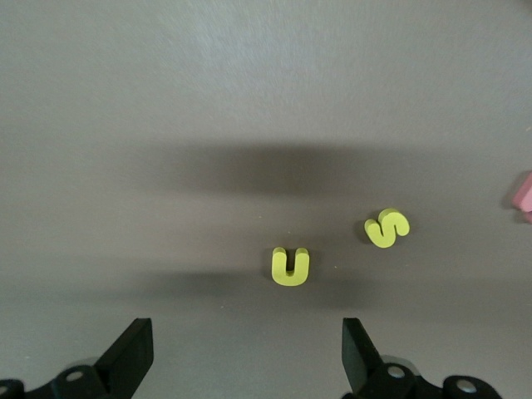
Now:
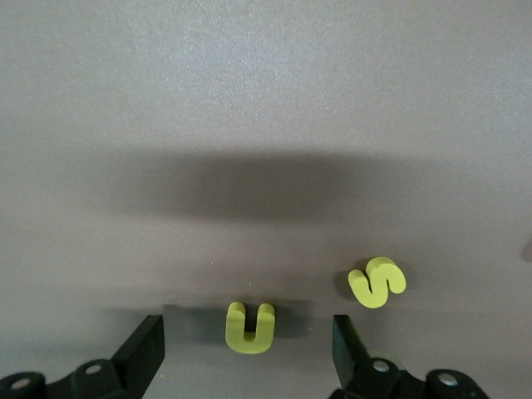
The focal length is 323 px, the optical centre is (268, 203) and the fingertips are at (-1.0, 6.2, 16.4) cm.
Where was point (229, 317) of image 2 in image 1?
[274, 258]
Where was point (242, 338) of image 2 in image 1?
[284, 273]
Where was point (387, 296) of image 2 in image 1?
[395, 238]
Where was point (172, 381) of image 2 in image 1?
[229, 313]
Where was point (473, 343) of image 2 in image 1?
[465, 274]
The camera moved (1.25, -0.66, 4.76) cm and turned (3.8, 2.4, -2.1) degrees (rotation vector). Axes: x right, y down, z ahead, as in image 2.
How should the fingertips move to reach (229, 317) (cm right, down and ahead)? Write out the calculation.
In image 1: (274, 258)
Lens distortion: small
With the camera's turn undone = (274, 258) rotated by (-3.8, -2.4, 2.1) degrees = (258, 280)
Parallax in y = 280 - 317 = -37 px
Pixels from centre = 280 - 203 = 77 px
Depth = (focal length · move down - pixels from centre · move ahead) / parallax = (323 · (-0.66) - 77 · 4.76) / (-37) = (-213.18 - 366.52) / (-37) = -579.7 / (-37) = 15.7 cm
Right of the camera = (x - centre x) · depth / focal length = (229 - 268) · 15.7 / 323 = -1.9 cm
Down from the camera = (y - centre y) · depth / focal length = (317 - 203) · 15.7 / 323 = 5.5 cm
From the fingertips = (right, down, depth) - fingertips = (-1.9, 5.5, 15.7) - (-1.0, 6.2, 16.4) = (-0.9, -0.7, -0.7) cm
Would closing now pinch that exact spot? yes
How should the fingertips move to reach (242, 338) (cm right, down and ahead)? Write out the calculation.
In image 1: (284, 273)
Lens distortion: small
With the camera's turn undone = (284, 273) rotated by (-3.8, -2.4, 2.1) degrees = (268, 296)
Parallax in y = 296 - 338 = -42 px
Pixels from centre = 296 - 203 = 93 px
Depth = (focal length · move down - pixels from centre · move ahead) / parallax = (323 · (-0.66) - 93 · 4.76) / (-42) = (-213.18 - 442.68) / (-42) = -655.86 / (-42) = 15.6 cm
Right of the camera = (x - centre x) · depth / focal length = (242 - 268) · 15.6 / 323 = -1.3 cm
Down from the camera = (y - centre y) · depth / focal length = (338 - 203) · 15.6 / 323 = 6.5 cm
From the fingertips = (right, down, depth) - fingertips = (-1.3, 6.5, 15.6) - (-1.0, 6.2, 16.4) = (-0.3, 0.3, -0.8) cm
Would closing now pinch that exact spot? yes
